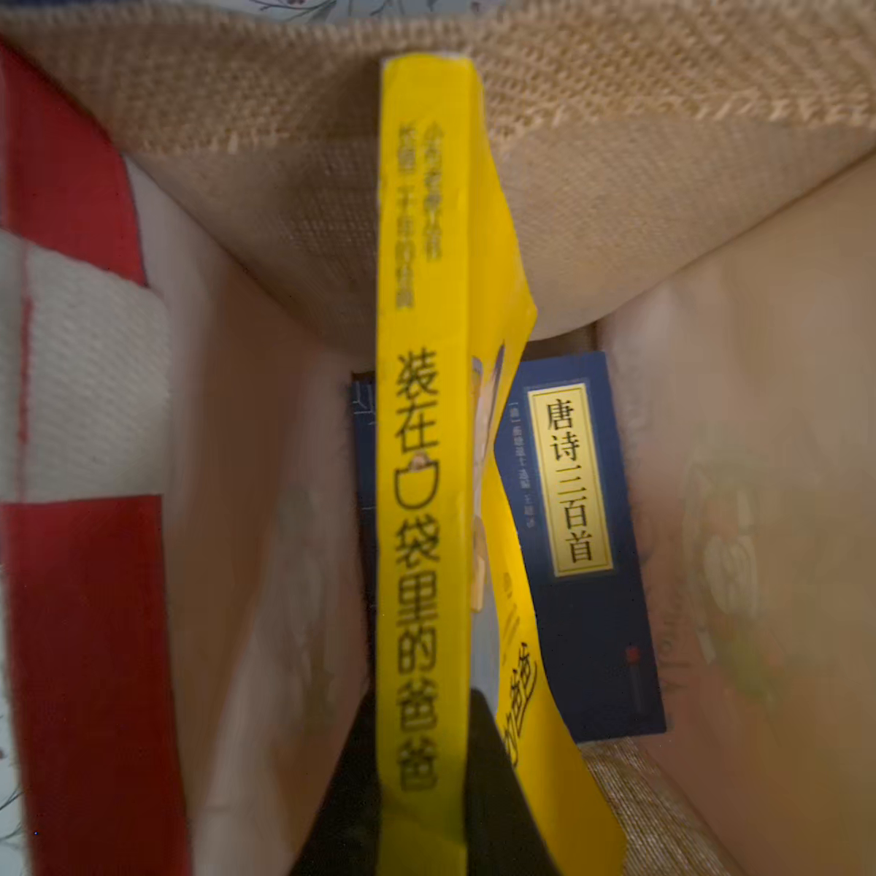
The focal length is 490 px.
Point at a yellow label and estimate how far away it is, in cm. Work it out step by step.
Location: (575, 531)
Edges: (540, 483), (599, 475)
Span in the image = √((599 − 540)² + (483 − 475)²) = 60 px
True span ≈ 2.7 cm
Distance = focal length × true span / span in the image = 490 × 2.7 / 60 = 22.1 cm
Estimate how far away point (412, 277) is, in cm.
6.5
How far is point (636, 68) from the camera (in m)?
0.079
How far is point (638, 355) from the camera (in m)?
0.206
